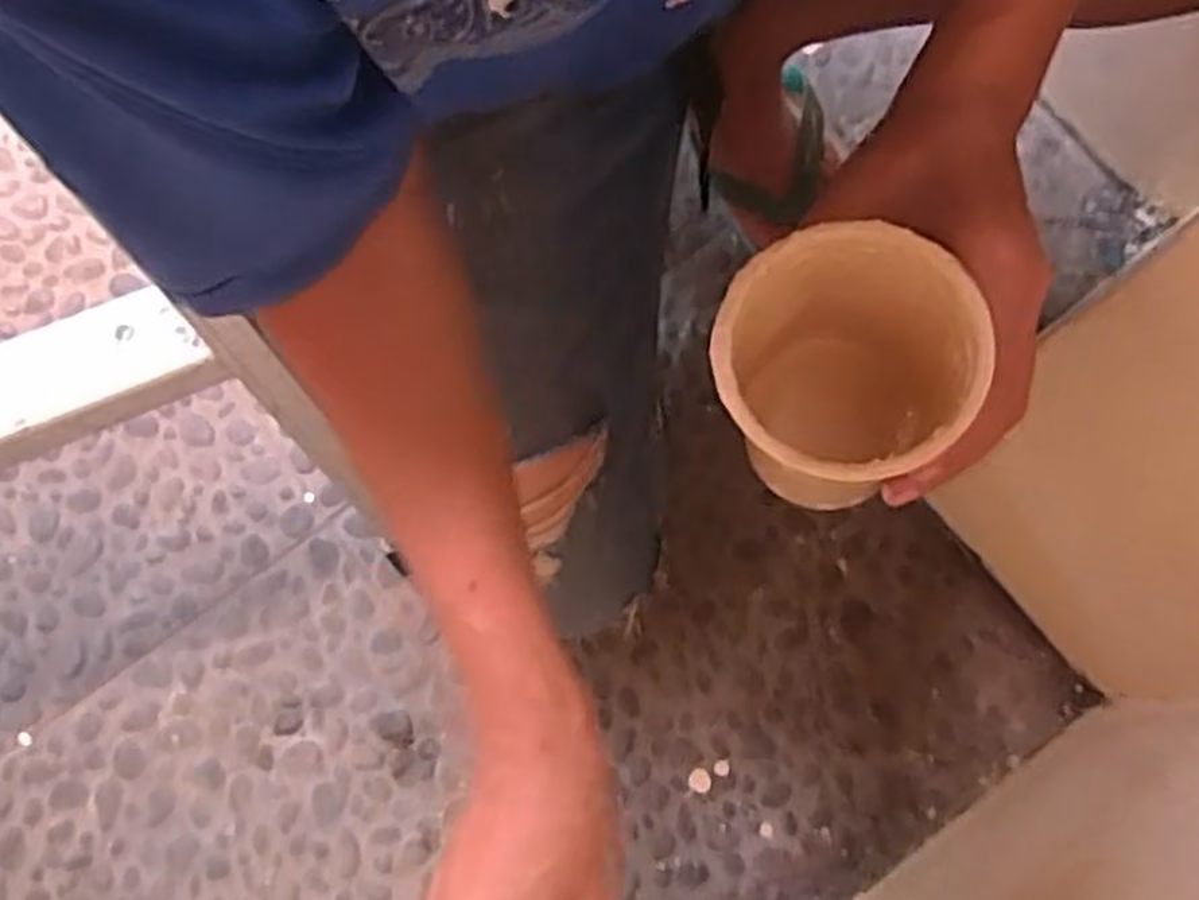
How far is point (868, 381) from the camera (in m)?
0.336
